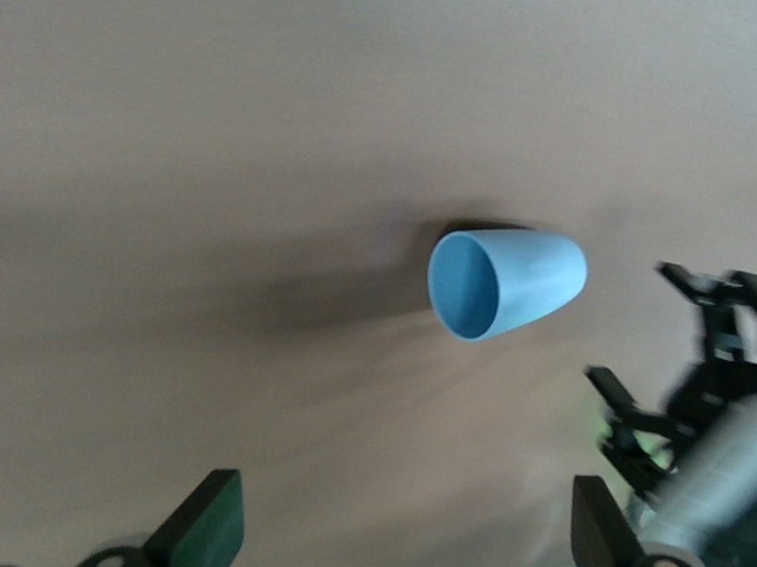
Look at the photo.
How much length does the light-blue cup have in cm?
approximately 12.1 centimetres
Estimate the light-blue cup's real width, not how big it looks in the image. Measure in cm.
approximately 6.9 centimetres
